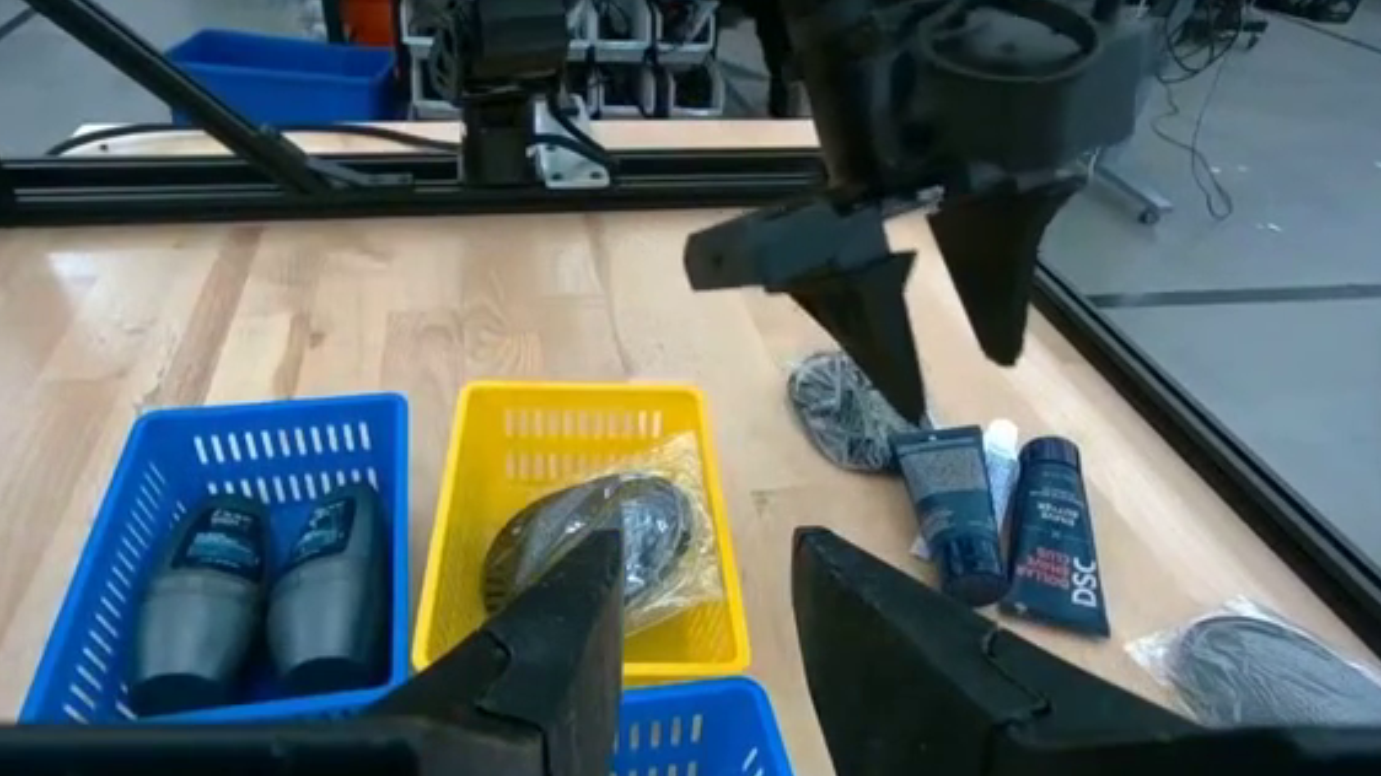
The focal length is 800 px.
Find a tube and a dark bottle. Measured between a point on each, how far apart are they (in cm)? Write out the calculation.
Tube: pixel (937, 455), depth ≈ 40.0 cm
Dark bottle: pixel (195, 629), depth ≈ 27.7 cm
Gap across the image ≈ 31.3 cm
Depth gap = 40.0 − 27.7 = 12.3 cm
Total distance = √(gap across the image² + depth gap²) = √(31.3² + 12.3²) = 33.6 cm
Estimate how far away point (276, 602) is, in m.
0.295
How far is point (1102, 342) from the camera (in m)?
0.507
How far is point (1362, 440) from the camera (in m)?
1.884
